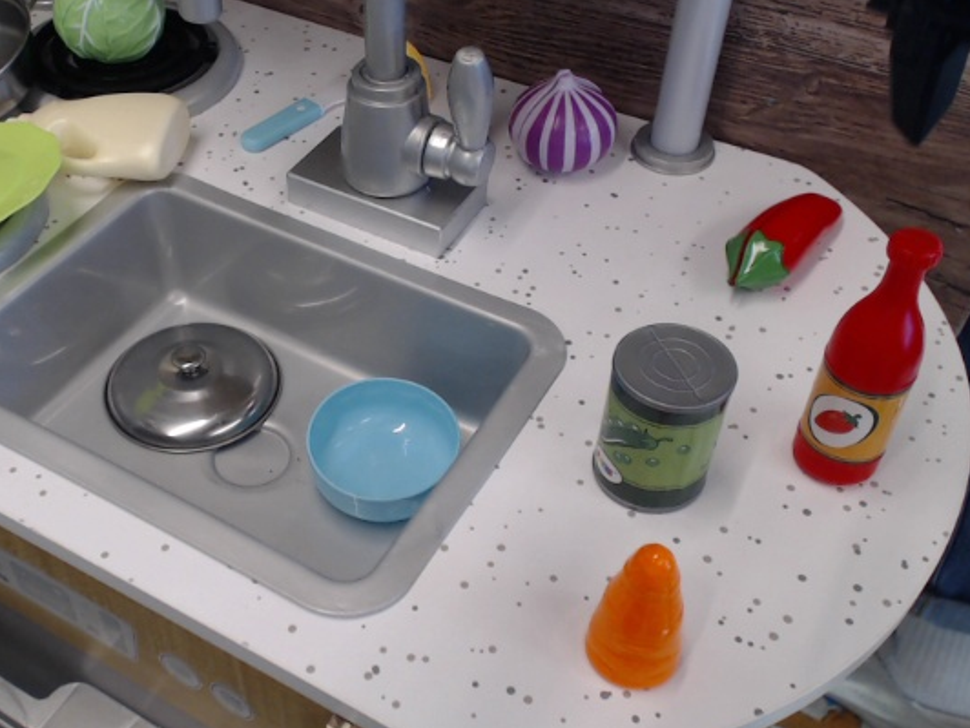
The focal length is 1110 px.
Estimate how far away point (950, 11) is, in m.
0.343
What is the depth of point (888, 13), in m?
0.358
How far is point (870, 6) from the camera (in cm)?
36.0
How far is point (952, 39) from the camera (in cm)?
34.8
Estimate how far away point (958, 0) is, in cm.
34.5
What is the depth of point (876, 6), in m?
0.359
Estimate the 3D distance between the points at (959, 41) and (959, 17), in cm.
0.8
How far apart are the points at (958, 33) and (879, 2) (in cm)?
2.6
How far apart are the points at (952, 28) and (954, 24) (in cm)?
0.1
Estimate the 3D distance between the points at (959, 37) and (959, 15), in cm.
0.8
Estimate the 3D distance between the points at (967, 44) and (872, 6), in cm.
3.2
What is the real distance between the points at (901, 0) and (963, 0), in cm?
1.8
